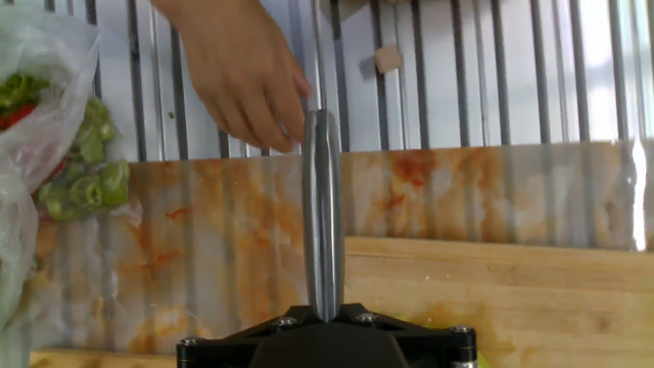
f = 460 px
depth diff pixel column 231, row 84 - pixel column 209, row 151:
-11.0 cm
